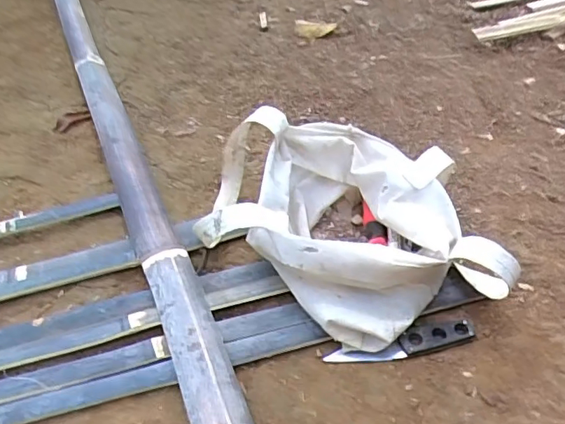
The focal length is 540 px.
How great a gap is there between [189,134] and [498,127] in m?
0.468

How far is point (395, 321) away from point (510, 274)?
0.389 feet

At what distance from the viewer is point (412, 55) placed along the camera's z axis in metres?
0.953

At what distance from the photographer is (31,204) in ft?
2.403

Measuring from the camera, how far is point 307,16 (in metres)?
1.110

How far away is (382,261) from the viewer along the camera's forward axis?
0.513 m

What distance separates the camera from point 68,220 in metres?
0.677

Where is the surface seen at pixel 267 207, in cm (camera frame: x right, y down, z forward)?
(-1.6, -0.4, 54.7)

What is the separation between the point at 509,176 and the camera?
2.366 ft

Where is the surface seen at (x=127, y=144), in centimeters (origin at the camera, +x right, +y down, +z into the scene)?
(-21.9, -9.5, 76.5)

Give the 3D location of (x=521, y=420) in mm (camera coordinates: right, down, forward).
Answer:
(216, 188, 480)

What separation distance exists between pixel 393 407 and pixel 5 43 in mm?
1019

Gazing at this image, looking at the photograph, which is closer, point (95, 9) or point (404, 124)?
point (404, 124)

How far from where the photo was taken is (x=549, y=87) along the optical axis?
0.846 metres

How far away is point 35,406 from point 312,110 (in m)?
0.581

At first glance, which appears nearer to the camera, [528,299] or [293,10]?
[528,299]

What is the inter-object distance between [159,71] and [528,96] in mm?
630

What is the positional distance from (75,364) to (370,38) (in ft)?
2.578

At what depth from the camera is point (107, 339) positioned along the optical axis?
0.547 metres

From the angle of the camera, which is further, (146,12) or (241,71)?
(146,12)

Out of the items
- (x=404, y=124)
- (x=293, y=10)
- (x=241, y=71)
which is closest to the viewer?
(x=404, y=124)

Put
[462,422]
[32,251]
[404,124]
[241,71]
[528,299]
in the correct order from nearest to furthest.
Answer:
[462,422] → [528,299] → [32,251] → [404,124] → [241,71]

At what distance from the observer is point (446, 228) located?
561mm
